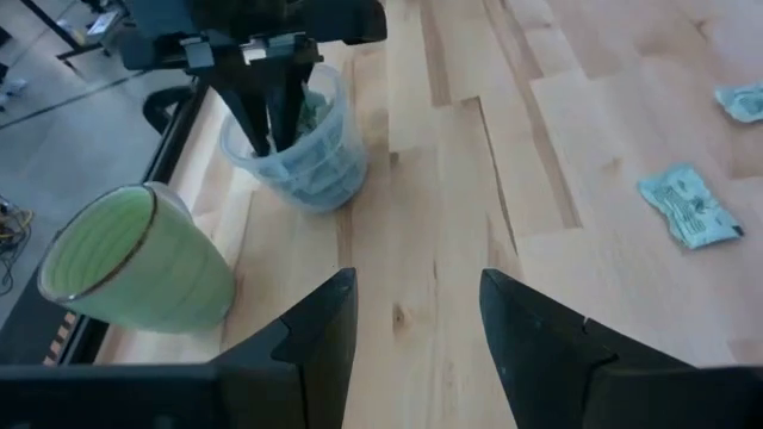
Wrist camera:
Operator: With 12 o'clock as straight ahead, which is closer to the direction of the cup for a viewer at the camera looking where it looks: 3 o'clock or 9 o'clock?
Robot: 9 o'clock.
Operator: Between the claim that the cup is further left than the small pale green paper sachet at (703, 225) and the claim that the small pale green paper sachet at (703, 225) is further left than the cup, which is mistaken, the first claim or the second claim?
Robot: The second claim.
